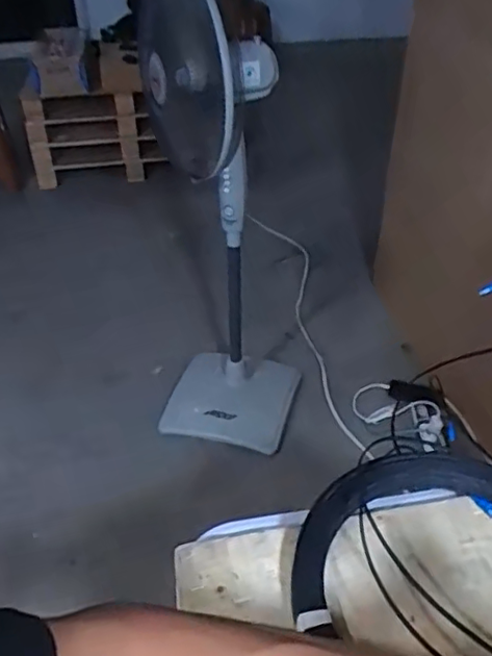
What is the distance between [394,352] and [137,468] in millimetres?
1013

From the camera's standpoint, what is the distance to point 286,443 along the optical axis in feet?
6.077

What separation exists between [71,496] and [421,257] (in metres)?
1.324

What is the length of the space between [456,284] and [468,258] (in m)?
0.120

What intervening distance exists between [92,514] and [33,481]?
201mm

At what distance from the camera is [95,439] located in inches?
75.24

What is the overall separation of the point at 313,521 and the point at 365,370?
1649 millimetres

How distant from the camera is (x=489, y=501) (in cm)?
71.3

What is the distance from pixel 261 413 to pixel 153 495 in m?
0.395

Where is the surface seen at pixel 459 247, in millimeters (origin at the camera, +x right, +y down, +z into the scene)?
(652, -247, 1850)

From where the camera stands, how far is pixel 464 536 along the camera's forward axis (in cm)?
67.6

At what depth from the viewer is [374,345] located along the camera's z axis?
228.1cm

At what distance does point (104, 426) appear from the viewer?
1.980 m

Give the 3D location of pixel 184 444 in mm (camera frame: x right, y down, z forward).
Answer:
(-184, 349, 1862)

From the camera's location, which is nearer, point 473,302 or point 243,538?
point 243,538

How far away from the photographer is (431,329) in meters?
2.095

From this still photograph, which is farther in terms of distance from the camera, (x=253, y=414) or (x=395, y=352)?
(x=395, y=352)

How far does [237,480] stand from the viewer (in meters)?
1.804

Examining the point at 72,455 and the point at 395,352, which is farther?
the point at 395,352

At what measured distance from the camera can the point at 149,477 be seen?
182.4cm

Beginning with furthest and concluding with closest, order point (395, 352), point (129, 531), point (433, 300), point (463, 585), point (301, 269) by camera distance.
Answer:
1. point (301, 269)
2. point (395, 352)
3. point (433, 300)
4. point (129, 531)
5. point (463, 585)

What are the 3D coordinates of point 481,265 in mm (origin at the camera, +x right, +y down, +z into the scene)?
(694, -186, 1785)

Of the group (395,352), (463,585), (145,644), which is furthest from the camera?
(395,352)
